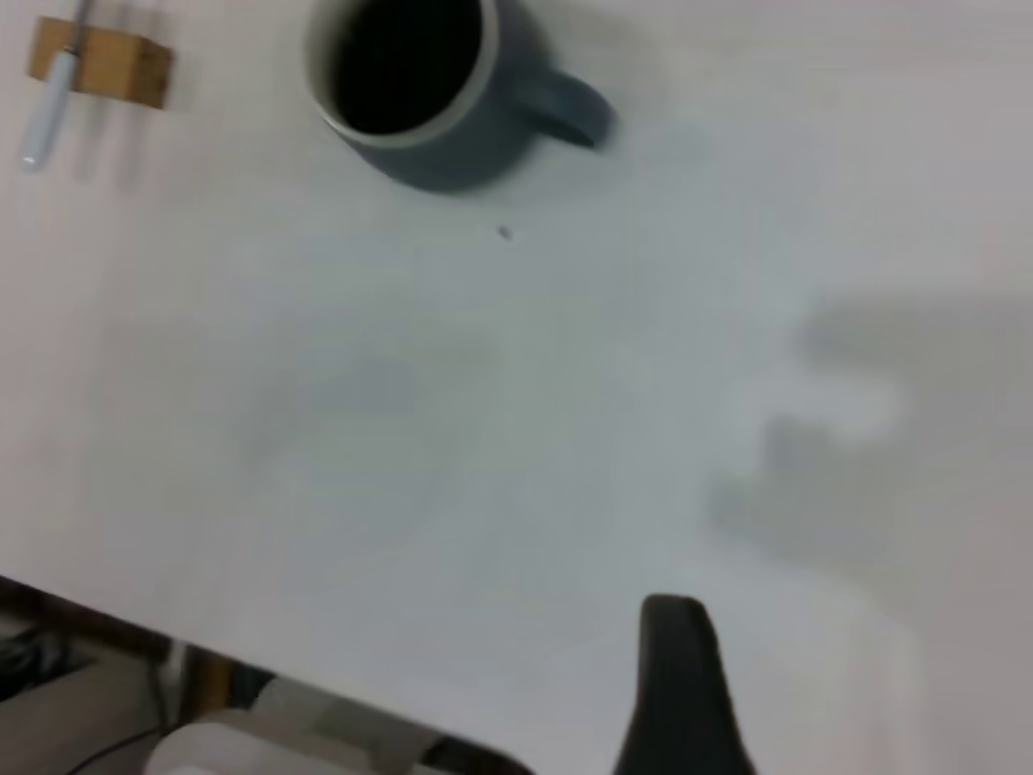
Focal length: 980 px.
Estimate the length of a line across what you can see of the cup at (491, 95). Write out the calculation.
Actual size ≈ 12.3 cm
Edges: (312, 95), (598, 95)
Size in pixels = 598 - 312 = 286 px
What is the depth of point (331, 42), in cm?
44.2
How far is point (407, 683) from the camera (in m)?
0.49
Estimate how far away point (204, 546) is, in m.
0.52
